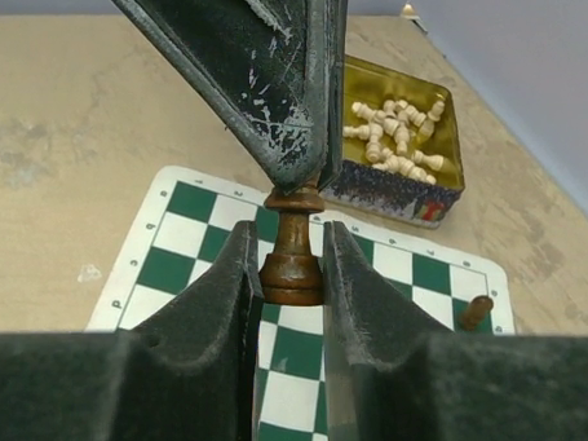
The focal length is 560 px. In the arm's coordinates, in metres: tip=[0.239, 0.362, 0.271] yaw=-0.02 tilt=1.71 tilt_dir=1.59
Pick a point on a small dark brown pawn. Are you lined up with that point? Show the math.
Small dark brown pawn: pixel (290, 274)
Spot straight below the gripper: (292, 231)
Offset right in the picture ≈ -0.004 m
Offset up in the picture ≈ -0.022 m
Picture right, in the arm's axes = (cos(yaw), sin(yaw)) = (cos(-0.02), sin(-0.02)) = (1.000, -0.020)
Picture up, in the arm's axes = (-sin(yaw), cos(yaw)) = (0.020, 1.000)
Move = offset right × picture right + offset up × picture up = -0.004 × (1.000, -0.020) + (-0.022) × (0.020, 1.000) = (-0.004, -0.022) m
New position = tip + move = (0.239, 0.362) + (-0.004, -0.022) = (0.235, 0.340) m
Length of the move = √((-0.004)² + (-0.022)²) = 0.022 m
Lined up (within 0.02 m)? 0.022 ≥ 0.02, so no
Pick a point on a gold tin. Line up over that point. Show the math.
Gold tin: pixel (411, 201)
Spot straight below the gripper: (292, 231)
Offset right in the picture ≈ 0.172 m
Offset up in the picture ≈ 0.263 m
Picture right, in the arm's axes = (cos(yaw), sin(yaw)) = (cos(-0.02), sin(-0.02)) = (1.000, -0.020)
Picture up, in the arm's axes = (-sin(yaw), cos(yaw)) = (0.020, 1.000)
Move = offset right × picture right + offset up × picture up = 0.172 × (1.000, -0.020) + 0.263 × (0.020, 1.000) = (0.177, 0.260) m
New position = tip + move = (0.239, 0.362) + (0.177, 0.260) = (0.416, 0.622) m
Length of the move = √(0.177² + 0.260²) = 0.315 m
Lined up before moving (within 0.02 m)? 0.315 ≥ 0.02, so no
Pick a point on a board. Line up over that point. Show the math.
Board: pixel (194, 207)
Spot straight below the gripper: (292, 231)
Offset right in the picture ≈ -0.022 m
Offset up in the picture ≈ 0.234 m
Picture right, in the arm's axes = (cos(yaw), sin(yaw)) = (cos(-0.02), sin(-0.02)) = (1.000, -0.020)
Picture up, in the arm's axes = (-sin(yaw), cos(yaw)) = (0.020, 1.000)
Move = offset right × picture right + offset up × picture up = -0.022 × (1.000, -0.020) + 0.234 × (0.020, 1.000) = (-0.017, 0.234) m
New position = tip + move = (0.239, 0.362) + (-0.017, 0.234) = (0.222, 0.596) m
Length of the move = √((-0.017)² + 0.234²) = 0.235 m
Lined up before moving (within 0.02 m)? 0.235 ≥ 0.02, so no
